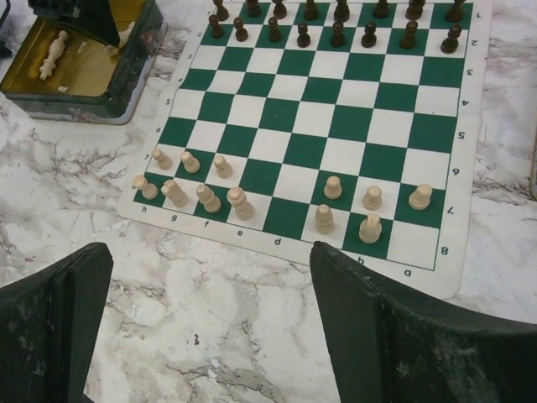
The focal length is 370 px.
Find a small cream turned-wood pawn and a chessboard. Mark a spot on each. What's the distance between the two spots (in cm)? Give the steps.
Small cream turned-wood pawn: at (149, 191), depth ~ 39.0 cm
Chessboard: at (310, 147), depth ~ 36.7 cm
Difference across the image ~ 17.1 cm
Depth difference = 39.0 - 36.7 = 2.3 cm
Total distance = sqrt(difference across the image**2 + depth difference**2) = sqrt(17.1**2 + 2.3**2) = 17.3 cm
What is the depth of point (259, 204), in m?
0.359
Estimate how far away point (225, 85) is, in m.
0.427
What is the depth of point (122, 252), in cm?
38.2
